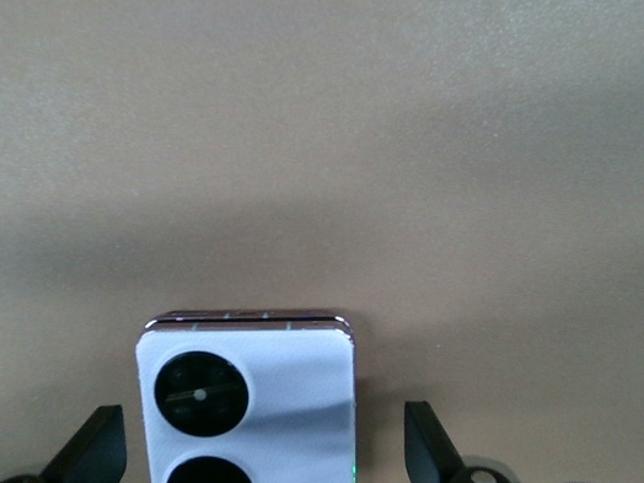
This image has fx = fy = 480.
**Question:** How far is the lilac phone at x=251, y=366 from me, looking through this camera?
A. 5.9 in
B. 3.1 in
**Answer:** A

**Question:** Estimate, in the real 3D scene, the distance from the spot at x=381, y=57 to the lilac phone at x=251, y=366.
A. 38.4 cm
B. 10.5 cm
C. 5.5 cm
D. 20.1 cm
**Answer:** B

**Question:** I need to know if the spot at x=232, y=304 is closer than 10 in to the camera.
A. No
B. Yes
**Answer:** B

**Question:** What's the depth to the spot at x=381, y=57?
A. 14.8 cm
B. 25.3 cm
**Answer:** A

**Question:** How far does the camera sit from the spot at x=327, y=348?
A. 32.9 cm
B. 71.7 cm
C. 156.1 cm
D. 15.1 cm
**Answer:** D

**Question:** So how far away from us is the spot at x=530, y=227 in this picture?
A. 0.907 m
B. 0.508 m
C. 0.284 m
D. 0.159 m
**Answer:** D

